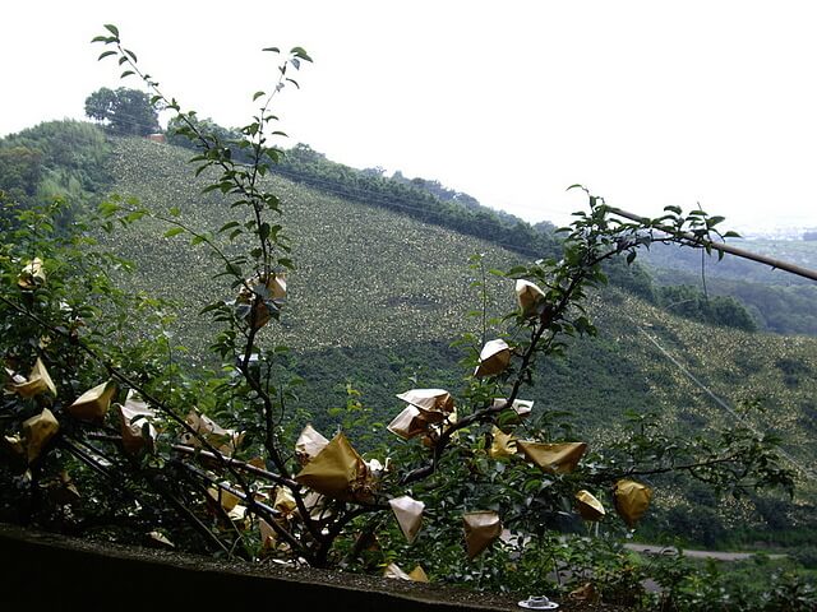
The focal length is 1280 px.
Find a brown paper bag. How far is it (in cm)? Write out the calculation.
Pixel: (335, 471)
Edge pixels: (307, 486), (359, 455)
Apparent span = sqrt((359 - 307)^2 + (486 - 455)^2) = 61 px
Real span ≈ 14.0 cm
Depth = focal length * real span / apparent span = 1280 * 14.0 / 61 = 293.8 cm
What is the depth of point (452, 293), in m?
4.131
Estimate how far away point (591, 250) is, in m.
3.063
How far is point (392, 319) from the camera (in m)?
4.126
